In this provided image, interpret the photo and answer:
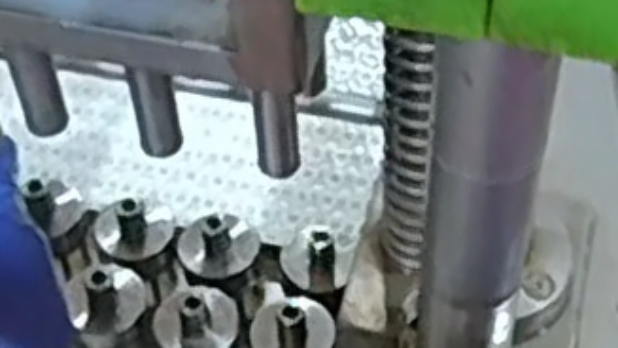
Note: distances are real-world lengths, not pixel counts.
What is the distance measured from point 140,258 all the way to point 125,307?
1.06 inches

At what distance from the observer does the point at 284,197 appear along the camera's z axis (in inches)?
32.65

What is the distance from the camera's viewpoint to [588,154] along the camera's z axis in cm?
62.9

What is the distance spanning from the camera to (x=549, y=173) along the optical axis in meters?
0.617

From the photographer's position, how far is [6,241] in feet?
1.488

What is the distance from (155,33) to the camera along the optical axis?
38.5 centimetres

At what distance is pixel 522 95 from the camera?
0.346 m

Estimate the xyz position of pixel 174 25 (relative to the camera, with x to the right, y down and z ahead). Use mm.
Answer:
(-41, -46, 386)

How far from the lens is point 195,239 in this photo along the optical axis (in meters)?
0.575

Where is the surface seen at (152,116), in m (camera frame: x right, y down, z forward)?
(-0.055, -0.020, 0.442)

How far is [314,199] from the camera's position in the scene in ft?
2.748

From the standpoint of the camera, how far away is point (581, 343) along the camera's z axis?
1.869 feet

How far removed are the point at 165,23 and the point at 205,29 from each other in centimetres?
1.2

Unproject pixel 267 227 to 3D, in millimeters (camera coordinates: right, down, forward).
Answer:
(-27, 36, 820)

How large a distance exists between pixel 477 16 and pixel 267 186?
1.792ft
